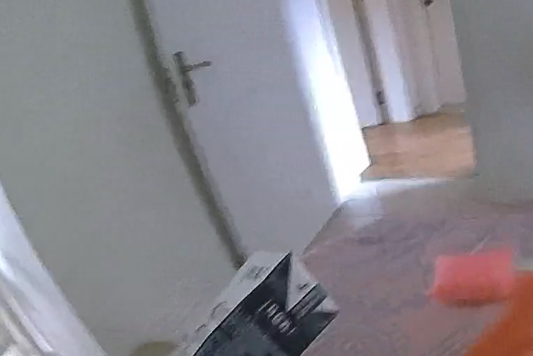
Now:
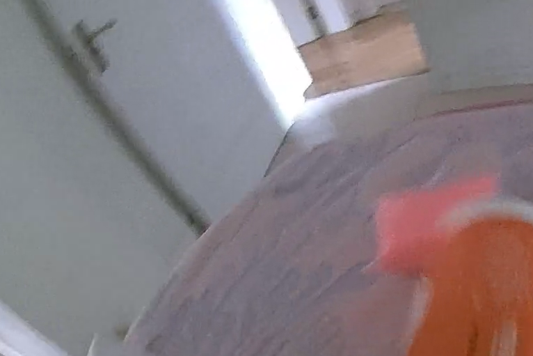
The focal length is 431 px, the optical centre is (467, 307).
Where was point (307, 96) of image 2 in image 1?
[363, 177]
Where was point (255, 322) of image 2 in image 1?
[337, 319]
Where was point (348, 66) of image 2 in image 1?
[404, 157]
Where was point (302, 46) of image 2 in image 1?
[365, 128]
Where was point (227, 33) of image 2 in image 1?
[302, 99]
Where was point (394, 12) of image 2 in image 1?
[454, 114]
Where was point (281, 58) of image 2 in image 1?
[346, 135]
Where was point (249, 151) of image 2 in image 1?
[302, 215]
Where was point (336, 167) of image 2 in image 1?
[407, 233]
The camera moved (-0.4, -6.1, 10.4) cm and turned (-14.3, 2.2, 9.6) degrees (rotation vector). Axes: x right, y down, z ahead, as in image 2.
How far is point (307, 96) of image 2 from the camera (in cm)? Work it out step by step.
Same point in image 1: (363, 177)
Lens distortion: too large to triangulate
Estimated depth ≈ 200.8 cm
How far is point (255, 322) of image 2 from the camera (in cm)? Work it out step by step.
Same point in image 1: (337, 319)
Lens distortion: too large to triangulate
Estimated depth ≈ 21.0 cm
